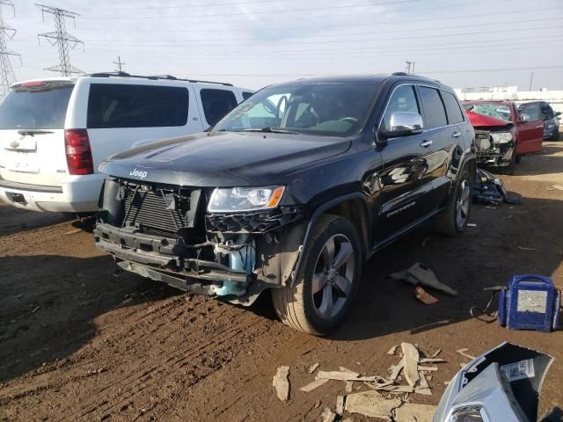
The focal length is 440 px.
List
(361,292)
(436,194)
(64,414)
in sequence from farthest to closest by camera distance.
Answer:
(436,194), (361,292), (64,414)

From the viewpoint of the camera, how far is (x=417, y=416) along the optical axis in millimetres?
2496

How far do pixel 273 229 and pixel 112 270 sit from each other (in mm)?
2569

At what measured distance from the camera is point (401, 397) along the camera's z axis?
2670 mm

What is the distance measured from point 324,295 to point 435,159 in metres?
2.39

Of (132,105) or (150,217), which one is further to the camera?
(132,105)

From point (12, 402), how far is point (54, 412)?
30 cm

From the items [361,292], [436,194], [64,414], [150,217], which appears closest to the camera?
[64,414]

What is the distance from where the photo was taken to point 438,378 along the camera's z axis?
9.43 feet

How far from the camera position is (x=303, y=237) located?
9.27 feet

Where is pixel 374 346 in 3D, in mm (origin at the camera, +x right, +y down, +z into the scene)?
(690, 1010, 3234)

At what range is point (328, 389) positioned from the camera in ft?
9.05

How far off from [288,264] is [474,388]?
1376 millimetres

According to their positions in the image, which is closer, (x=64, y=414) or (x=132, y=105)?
(x=64, y=414)

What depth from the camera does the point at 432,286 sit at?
4211mm

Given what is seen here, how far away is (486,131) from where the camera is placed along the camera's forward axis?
458 inches

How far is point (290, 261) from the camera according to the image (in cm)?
277

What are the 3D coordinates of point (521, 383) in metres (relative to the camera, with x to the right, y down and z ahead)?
(0.92, 0.67, 1.68)

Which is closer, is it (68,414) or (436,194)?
(68,414)

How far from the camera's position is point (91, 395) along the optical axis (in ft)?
8.77

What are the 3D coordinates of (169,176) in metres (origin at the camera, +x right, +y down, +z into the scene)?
(-0.74, -0.23, 2.89)

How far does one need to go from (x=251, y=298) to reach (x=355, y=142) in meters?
1.50

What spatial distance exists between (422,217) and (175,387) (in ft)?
10.6
